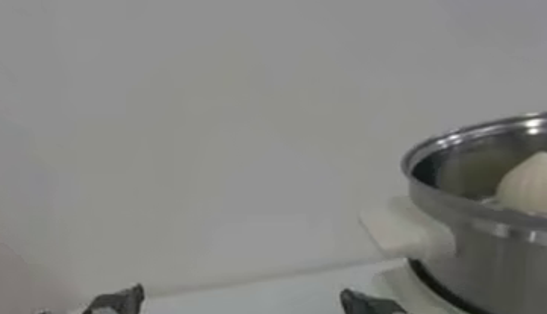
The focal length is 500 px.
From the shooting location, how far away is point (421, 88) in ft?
2.23

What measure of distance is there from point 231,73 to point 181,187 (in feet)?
0.56

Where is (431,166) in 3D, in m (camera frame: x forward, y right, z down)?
(0.446, 0.135, 0.008)

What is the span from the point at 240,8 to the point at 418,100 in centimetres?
26.4

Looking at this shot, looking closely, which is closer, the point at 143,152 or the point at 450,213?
the point at 450,213

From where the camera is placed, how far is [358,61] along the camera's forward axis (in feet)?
2.18

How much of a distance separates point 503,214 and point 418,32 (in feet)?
1.42

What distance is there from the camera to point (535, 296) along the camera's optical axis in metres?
0.28

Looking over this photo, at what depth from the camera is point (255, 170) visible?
2.255ft

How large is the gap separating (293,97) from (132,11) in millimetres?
234

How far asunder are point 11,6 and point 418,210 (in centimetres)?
55.2

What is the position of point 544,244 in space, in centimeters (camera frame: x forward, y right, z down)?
(26.5, 13.7, 4.5)

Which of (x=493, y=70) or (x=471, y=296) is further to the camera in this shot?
(x=493, y=70)

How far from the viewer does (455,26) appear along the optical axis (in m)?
0.66

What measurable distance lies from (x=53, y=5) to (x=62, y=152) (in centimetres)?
19.2

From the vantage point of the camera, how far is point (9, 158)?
65.5 cm

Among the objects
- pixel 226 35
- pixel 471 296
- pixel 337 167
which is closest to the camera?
pixel 471 296

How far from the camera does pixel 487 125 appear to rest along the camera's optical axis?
0.48 metres

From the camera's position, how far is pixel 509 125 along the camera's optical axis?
1.587 feet

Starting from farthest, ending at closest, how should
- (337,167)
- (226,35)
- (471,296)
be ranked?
(337,167), (226,35), (471,296)

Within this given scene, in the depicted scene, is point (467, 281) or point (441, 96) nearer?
point (467, 281)

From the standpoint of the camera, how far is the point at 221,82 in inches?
25.82

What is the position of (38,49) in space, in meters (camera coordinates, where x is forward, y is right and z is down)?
(0.625, -0.306, -0.140)
